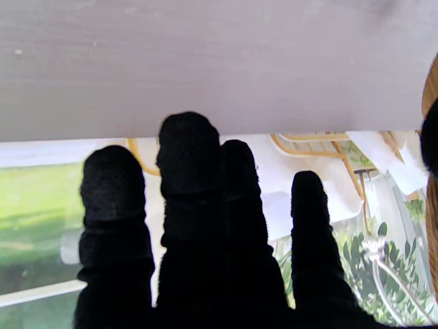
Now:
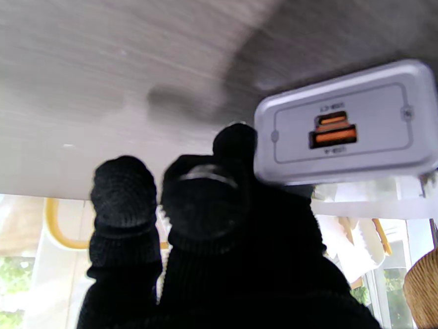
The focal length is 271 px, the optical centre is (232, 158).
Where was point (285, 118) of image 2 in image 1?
out of view
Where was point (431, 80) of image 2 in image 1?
out of view
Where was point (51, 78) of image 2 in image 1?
out of view
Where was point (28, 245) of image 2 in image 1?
hidden
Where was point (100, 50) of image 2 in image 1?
out of view
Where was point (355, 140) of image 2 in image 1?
out of view
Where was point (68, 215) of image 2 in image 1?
[146, 152]
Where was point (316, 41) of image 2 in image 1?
out of view
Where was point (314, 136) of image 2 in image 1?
out of view
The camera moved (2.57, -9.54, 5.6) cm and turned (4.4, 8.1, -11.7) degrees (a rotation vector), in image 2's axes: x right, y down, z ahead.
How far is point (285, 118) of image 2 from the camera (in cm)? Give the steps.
In image 1: out of view, so can't triangulate
Depth by eye ≈ 7.8 cm
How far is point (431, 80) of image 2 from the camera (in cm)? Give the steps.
In image 1: out of view, so can't triangulate
Depth by eye ≈ 6.1 cm
